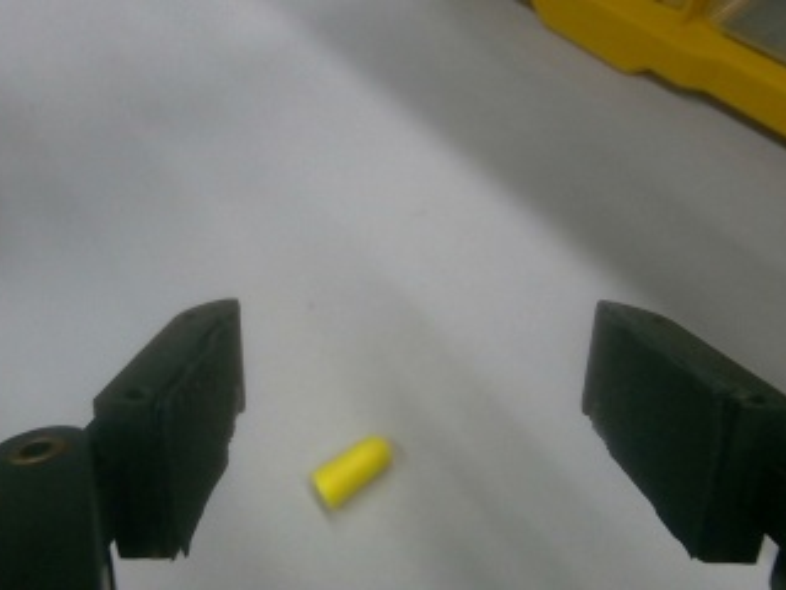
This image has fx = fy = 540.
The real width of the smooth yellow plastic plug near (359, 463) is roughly 1.1 cm.
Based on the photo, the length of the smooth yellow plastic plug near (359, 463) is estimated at 2.5 cm.
